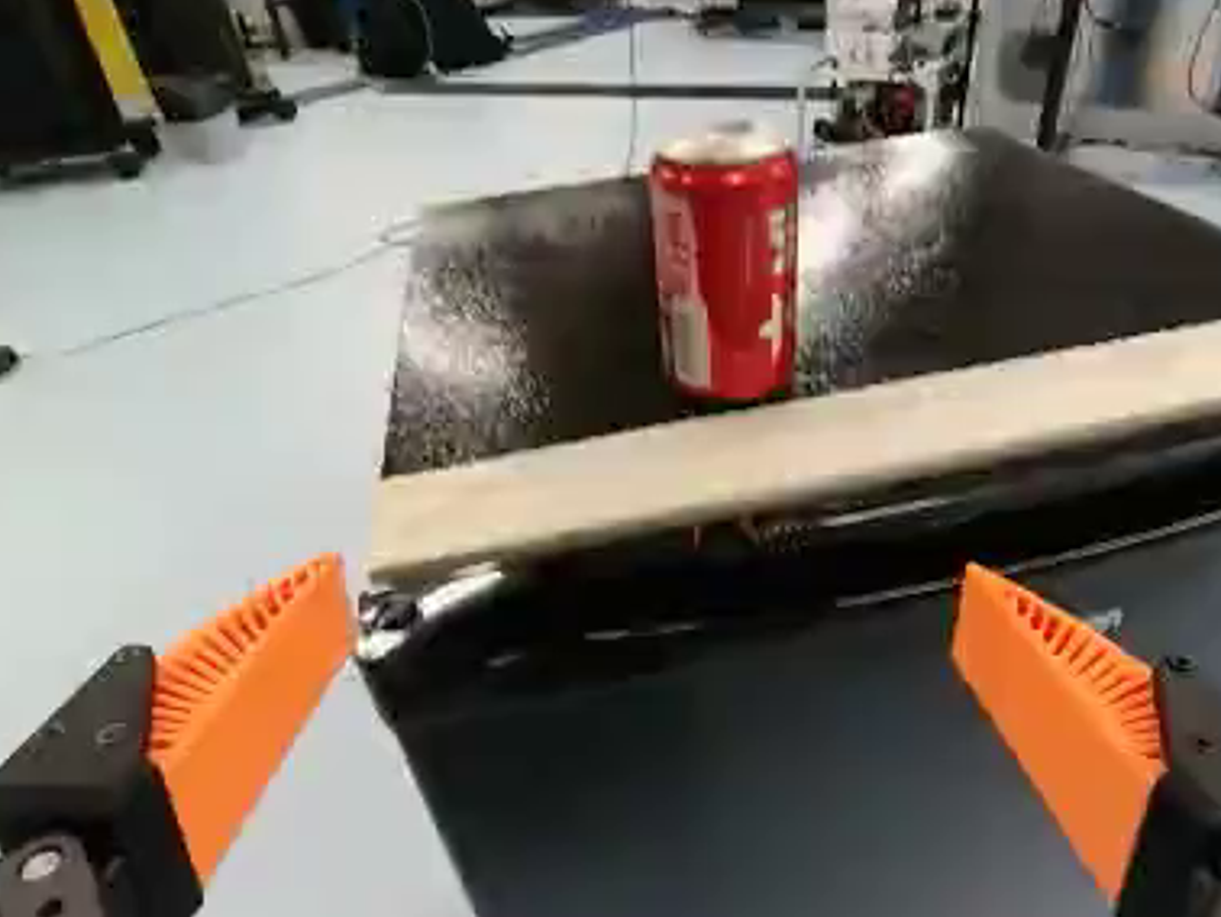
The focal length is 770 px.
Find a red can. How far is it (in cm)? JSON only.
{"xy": [721, 266], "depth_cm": 31.0}
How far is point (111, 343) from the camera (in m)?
2.17
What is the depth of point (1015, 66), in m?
3.20
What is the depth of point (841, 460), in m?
0.30
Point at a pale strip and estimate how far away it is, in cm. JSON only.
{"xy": [889, 447], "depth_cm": 29.9}
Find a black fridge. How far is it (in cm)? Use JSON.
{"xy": [799, 889], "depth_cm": 37.6}
